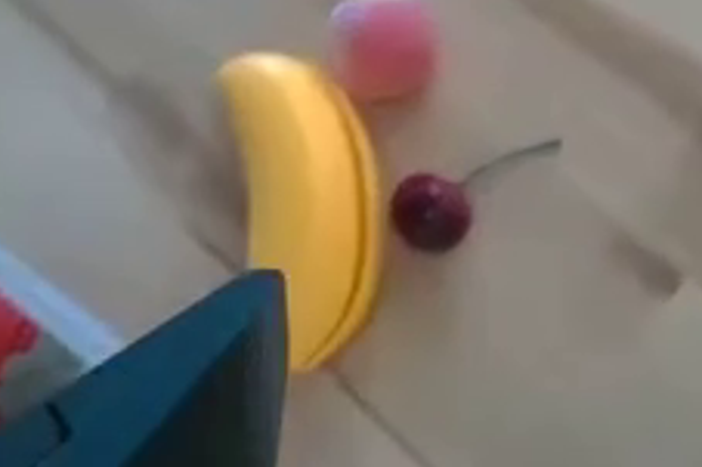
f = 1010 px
Input: Which arrow key, left or right, moves a cursor on this image from the banana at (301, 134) toward the cherry at (434, 211)?
Output: Right.
Input: Going to the cherry at (434, 211) after the banana, would the gripper head left or right?
Output: Right.
